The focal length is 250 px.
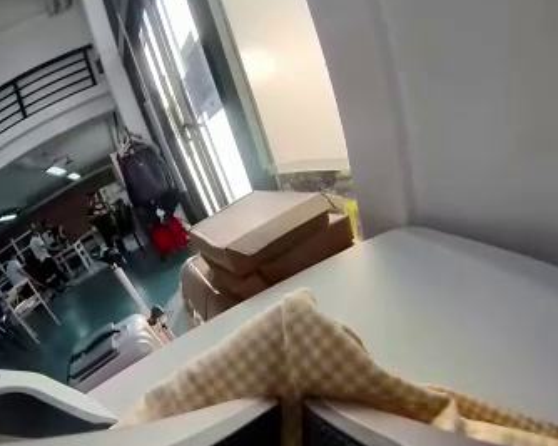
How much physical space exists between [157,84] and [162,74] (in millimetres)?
462

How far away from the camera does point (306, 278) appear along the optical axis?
12.38 inches

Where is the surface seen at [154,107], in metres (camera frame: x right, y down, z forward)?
(-1.302, -1.253, 2.531)

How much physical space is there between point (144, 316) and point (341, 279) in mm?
762

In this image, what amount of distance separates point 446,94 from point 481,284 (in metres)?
0.22

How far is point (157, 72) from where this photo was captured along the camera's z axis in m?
1.89

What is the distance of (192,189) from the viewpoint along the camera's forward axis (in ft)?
8.89

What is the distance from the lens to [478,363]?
130mm

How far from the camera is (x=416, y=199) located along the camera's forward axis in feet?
1.12

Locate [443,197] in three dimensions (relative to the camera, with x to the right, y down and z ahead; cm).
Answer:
(21.9, -4.1, 30.7)

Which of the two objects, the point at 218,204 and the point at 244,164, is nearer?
the point at 244,164

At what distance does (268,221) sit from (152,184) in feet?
8.54

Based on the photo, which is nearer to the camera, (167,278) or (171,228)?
(167,278)

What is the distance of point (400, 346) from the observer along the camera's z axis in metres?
0.17

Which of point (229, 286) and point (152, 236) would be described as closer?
point (229, 286)

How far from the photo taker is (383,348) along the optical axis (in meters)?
0.17

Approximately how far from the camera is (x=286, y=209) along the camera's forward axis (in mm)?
422
